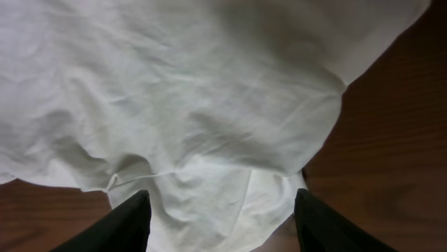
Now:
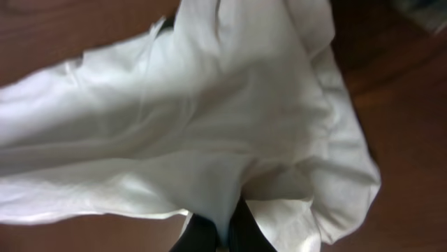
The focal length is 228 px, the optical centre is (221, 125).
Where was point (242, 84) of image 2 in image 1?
out of view
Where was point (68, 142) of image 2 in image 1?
out of view
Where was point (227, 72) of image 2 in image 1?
out of view
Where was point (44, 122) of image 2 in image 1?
out of view
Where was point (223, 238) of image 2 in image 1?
on the gripper
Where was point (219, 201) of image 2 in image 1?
on the gripper
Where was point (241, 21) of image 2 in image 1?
out of view
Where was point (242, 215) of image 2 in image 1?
on the gripper
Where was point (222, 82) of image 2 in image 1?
out of view
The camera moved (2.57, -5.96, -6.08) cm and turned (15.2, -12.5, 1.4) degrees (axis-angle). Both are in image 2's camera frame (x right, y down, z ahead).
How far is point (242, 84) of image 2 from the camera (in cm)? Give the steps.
Match in image 1: out of view, so can't triangulate
Estimated depth ≈ 22.1 cm
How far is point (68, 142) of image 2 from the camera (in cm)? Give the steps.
Match in image 1: out of view, so can't triangulate
Estimated depth ≈ 29.4 cm
